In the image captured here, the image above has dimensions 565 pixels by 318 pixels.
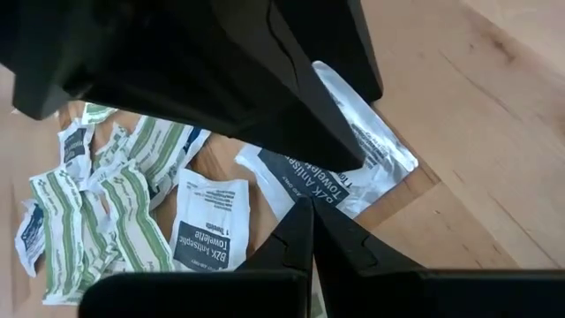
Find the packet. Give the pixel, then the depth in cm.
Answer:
(208, 231), 13.2 cm

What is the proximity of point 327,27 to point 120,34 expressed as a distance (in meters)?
0.061

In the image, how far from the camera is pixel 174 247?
0.140 metres

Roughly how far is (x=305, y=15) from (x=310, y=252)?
0.070m

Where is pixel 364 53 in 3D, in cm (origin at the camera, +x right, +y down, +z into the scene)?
(2.5, -3.4, 9.2)

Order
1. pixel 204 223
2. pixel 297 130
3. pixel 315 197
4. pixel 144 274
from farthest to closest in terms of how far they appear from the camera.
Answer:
pixel 204 223 → pixel 315 197 → pixel 297 130 → pixel 144 274

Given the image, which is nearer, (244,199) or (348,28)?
(348,28)

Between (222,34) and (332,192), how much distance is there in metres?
0.071

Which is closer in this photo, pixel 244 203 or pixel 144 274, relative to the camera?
pixel 144 274

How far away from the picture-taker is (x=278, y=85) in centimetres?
6.2

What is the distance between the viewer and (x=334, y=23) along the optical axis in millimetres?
89

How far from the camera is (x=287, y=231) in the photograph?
76mm

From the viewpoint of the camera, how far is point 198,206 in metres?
0.137

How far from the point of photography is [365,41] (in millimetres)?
92

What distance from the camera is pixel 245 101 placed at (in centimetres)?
6.7

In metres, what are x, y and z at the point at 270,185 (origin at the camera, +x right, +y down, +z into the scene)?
(-0.007, 0.011, 0.118)

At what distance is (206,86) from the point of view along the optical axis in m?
0.062

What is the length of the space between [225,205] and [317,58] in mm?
74
